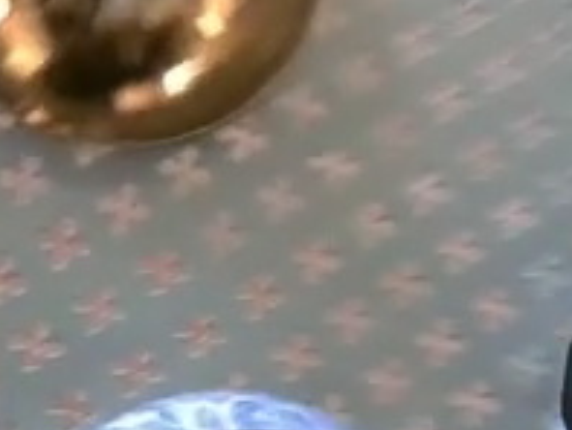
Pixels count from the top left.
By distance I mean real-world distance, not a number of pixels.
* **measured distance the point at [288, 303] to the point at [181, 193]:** 0.025 m
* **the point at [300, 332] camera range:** 0.153 m
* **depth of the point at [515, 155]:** 0.167 m
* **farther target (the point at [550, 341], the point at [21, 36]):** the point at [550, 341]
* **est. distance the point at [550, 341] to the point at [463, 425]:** 0.022 m
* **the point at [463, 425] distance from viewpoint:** 0.159 m
